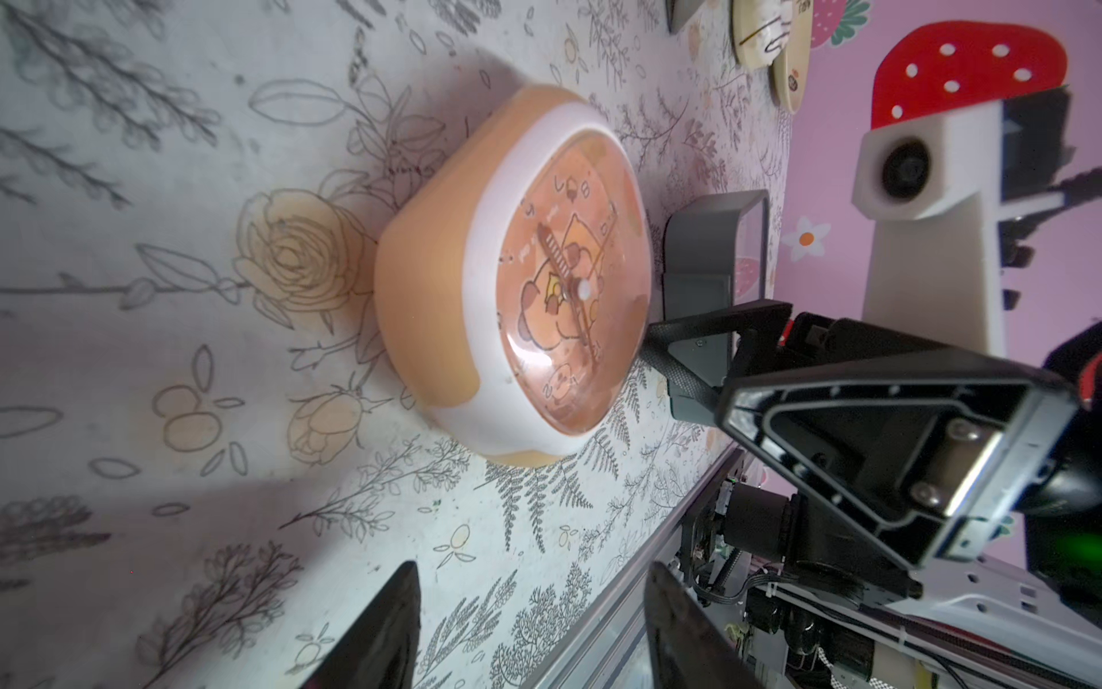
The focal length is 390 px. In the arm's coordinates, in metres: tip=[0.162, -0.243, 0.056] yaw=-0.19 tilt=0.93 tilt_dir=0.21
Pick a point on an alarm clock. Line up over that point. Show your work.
Alarm clock: pixel (514, 254)
Going straight down, the gripper lands at: (425, 511)
Offset right in the image ≈ 0.000 m
Offset up in the image ≈ 0.073 m
Image right, in the arm's axes = (cos(yaw), sin(yaw)) = (cos(-0.19), sin(-0.19)) = (0.982, -0.189)
Image up, in the arm's axes = (-sin(yaw), cos(yaw)) = (0.189, 0.982)
Move = offset right × image right + offset up × image up = 0.000 × (0.982, -0.189) + 0.073 × (0.189, 0.982) = (0.014, 0.072) m
Goal = tip + move = (0.162, -0.243) + (0.014, 0.072) = (0.176, -0.171) m
Distance to move = √(0.014² + 0.072²) = 0.073 m
Lined up before moving (within 0.02 m)? 0.073 ≥ 0.02, so no
